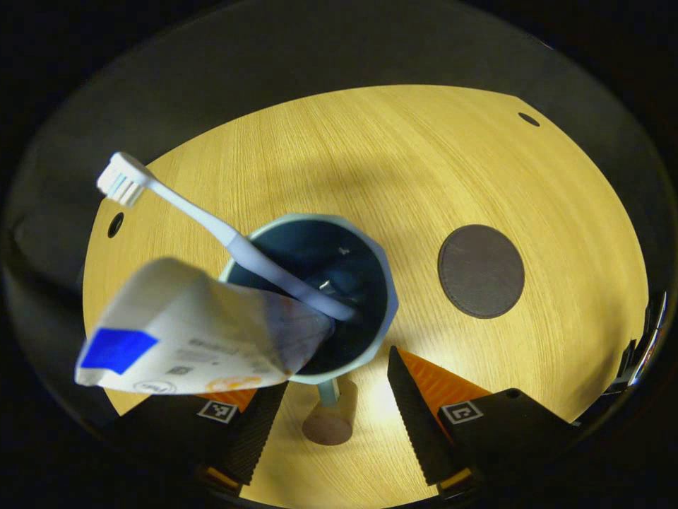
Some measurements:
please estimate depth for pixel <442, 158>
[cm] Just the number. 29.4
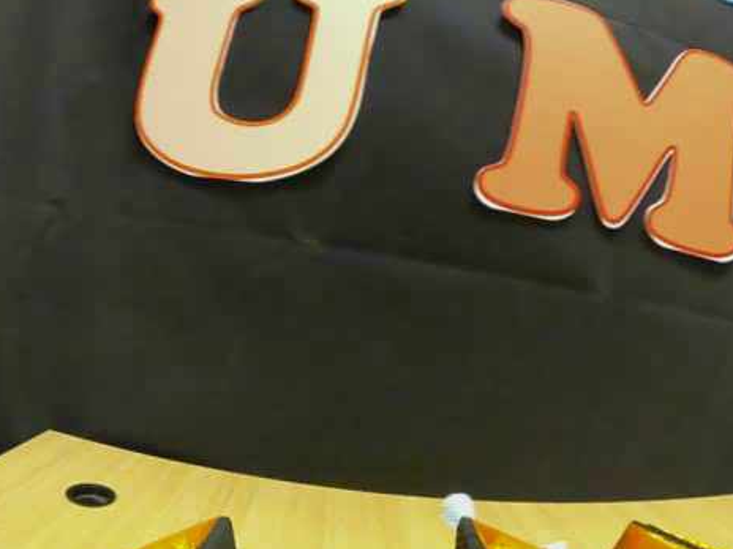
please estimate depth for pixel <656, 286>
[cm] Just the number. 60.1
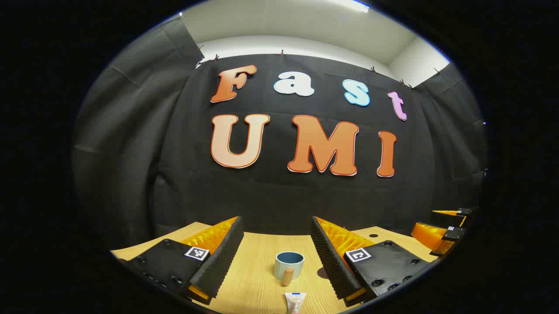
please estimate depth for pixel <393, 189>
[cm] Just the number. 69.3
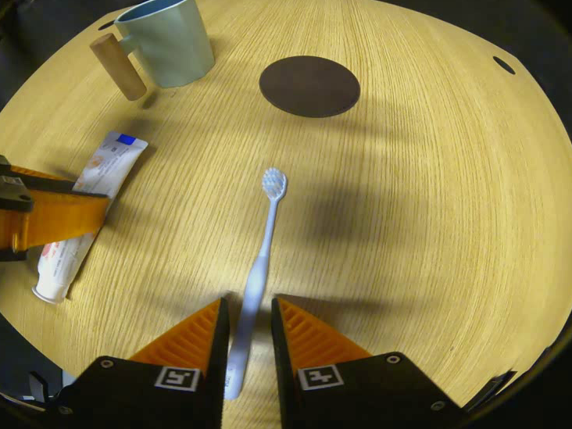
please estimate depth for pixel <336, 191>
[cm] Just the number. 19.9
